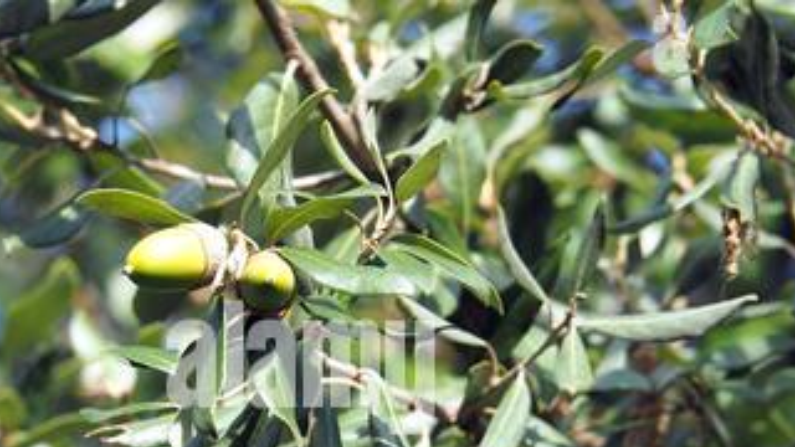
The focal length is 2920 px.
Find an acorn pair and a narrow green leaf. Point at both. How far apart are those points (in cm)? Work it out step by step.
Acorn pair: pixel (204, 261), depth: about 76.6 cm
Narrow green leaf: pixel (664, 321), depth: about 88.3 cm
Difference in the image plane: about 13.6 cm
Depth difference = 88.3 - 76.6 = 11.7 cm
Total distance = sqrt(difference in the image plane^2 + depth difference^2) = sqrt(13.6^2 + 11.7^2) = 17.9 cm
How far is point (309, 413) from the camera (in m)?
0.817
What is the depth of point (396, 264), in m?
0.788
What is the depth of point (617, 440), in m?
1.005
